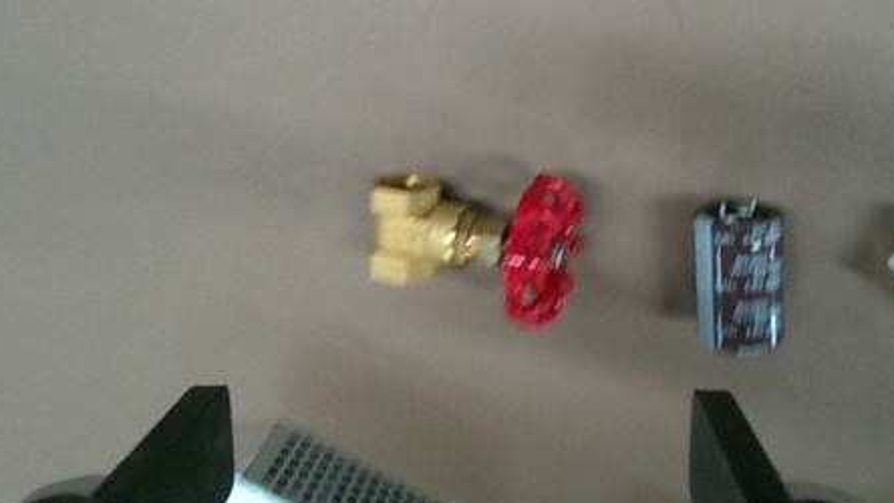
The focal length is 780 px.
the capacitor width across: 2.7 centimeters
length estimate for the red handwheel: 4.8 centimeters
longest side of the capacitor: 5.3 centimeters
